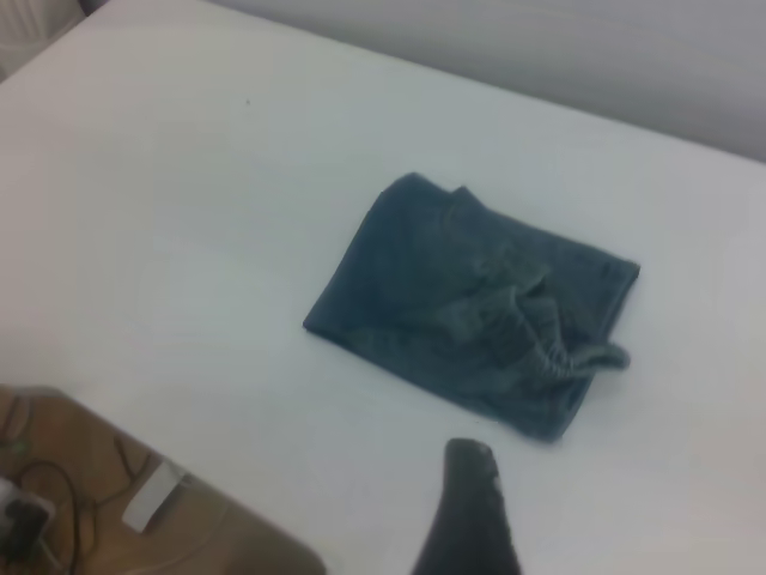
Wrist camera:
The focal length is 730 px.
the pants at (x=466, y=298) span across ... 29.1 centimeters
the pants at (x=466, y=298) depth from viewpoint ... 65.8 centimeters
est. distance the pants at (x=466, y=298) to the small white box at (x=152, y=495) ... 120.9 centimeters
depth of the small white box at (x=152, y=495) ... 162.5 centimeters
